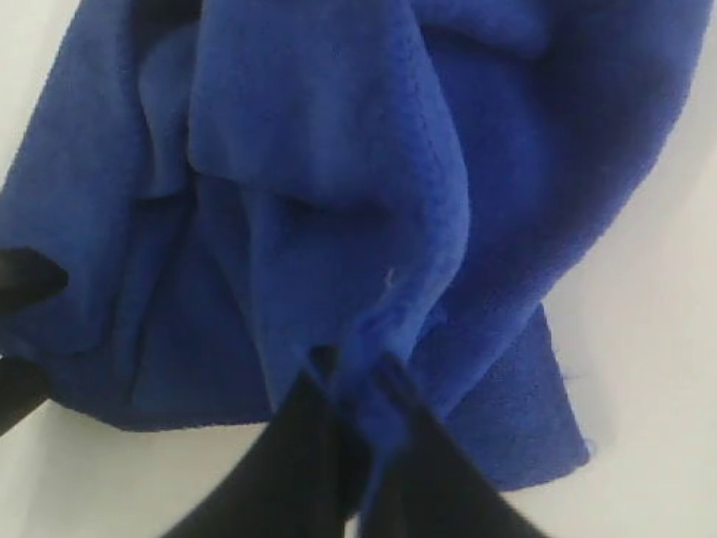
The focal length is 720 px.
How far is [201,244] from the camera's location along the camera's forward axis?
0.800 feet

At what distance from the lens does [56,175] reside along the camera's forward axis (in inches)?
9.64

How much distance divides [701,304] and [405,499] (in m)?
0.175

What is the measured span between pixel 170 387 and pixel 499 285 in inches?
4.55

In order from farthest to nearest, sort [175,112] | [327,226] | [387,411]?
[175,112], [327,226], [387,411]

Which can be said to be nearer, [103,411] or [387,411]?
[387,411]

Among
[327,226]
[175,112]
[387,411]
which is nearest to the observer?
[387,411]

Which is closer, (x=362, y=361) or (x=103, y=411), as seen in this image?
(x=362, y=361)

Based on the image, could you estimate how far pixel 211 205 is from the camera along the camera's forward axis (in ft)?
0.766

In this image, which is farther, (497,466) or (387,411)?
(497,466)

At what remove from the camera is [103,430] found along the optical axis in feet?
0.870

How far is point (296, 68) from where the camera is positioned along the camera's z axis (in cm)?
18.3

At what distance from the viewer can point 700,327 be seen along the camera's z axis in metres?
0.221

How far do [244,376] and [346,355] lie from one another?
12.9 cm

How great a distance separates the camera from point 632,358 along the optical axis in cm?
22.4

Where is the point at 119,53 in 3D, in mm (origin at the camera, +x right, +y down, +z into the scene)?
(-78, -70, 230)

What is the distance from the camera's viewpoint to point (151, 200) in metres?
0.250

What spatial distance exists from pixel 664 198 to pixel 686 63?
44mm

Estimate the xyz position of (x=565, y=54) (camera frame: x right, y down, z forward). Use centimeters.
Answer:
(6.3, -6.5, 21.7)

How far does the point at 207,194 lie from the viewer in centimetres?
23.4

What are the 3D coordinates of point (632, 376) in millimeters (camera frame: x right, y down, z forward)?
(83, 32, 224)

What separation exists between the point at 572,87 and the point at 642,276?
0.062m
